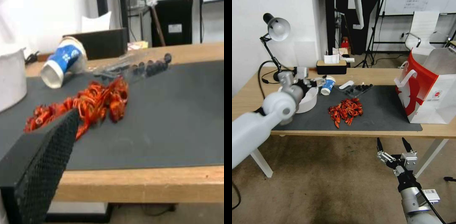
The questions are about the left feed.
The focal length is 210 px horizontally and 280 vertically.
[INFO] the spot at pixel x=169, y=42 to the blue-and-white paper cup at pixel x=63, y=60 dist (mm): 2429
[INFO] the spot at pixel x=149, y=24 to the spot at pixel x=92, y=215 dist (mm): 2019
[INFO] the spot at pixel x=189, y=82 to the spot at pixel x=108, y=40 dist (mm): 391
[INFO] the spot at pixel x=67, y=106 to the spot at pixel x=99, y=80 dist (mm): 198
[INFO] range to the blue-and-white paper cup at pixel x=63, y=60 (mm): 552
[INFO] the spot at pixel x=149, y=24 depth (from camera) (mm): 2650
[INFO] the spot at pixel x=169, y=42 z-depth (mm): 2713
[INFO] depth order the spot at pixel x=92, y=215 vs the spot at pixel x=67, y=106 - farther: spot at pixel x=92, y=215
